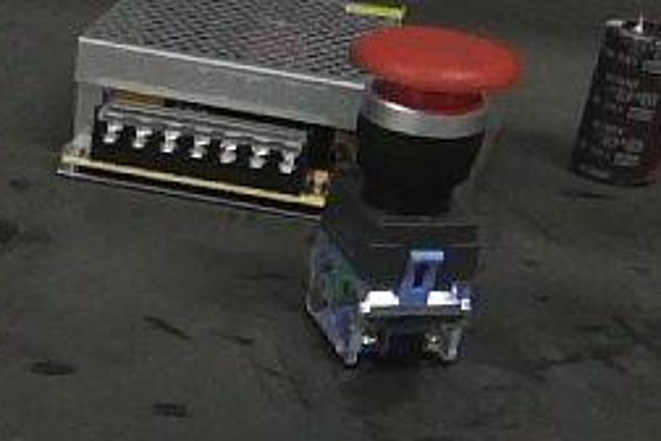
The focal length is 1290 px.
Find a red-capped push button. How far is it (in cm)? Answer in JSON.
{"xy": [426, 66], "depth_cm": 29.2}
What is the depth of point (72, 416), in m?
0.29
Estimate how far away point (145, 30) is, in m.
0.43
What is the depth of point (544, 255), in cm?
39.6
